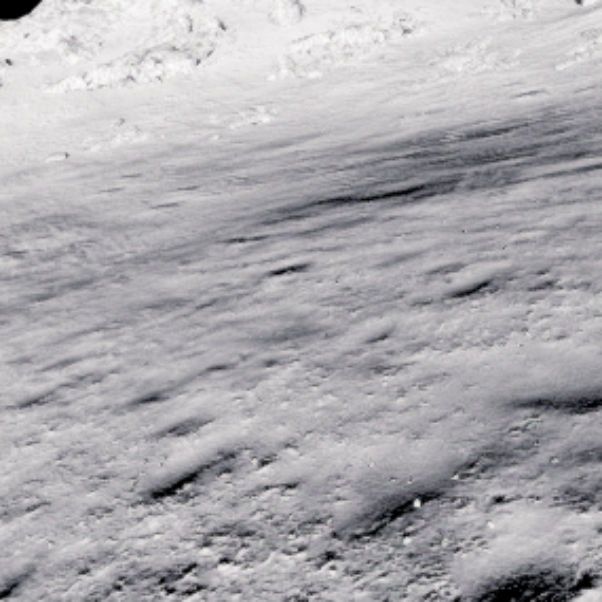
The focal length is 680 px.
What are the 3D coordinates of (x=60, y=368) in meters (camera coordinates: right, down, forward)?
(-3.52, 0.93, 10.35)

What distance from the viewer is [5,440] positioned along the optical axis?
8.55 metres

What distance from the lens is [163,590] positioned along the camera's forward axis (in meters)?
4.94

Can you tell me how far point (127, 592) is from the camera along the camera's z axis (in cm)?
507

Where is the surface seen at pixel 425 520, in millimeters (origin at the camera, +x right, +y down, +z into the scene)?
(819, 1390, 4568)

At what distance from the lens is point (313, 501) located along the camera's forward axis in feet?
17.1

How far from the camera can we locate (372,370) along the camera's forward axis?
6.94 m

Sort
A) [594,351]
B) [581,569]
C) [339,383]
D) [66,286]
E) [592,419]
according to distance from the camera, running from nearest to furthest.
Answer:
[581,569] < [592,419] < [594,351] < [339,383] < [66,286]

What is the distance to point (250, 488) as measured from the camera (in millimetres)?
5664

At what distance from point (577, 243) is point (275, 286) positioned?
15.1ft

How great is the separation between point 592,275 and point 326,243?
229 inches

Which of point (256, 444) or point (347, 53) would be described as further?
point (347, 53)

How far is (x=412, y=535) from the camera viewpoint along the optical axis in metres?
4.49

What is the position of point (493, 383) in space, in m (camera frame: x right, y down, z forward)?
(1.68, 0.69, 5.95)

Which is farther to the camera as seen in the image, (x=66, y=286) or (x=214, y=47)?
(x=214, y=47)

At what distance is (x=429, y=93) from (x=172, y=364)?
31.3 metres

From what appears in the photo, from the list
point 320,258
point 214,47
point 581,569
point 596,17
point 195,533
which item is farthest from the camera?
point 214,47

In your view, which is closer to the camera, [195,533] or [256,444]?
[195,533]

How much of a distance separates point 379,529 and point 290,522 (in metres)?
0.72

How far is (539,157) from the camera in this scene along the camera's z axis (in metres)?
15.9

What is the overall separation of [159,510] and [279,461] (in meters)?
1.05

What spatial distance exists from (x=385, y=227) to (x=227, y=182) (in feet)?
43.9

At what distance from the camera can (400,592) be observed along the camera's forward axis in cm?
412
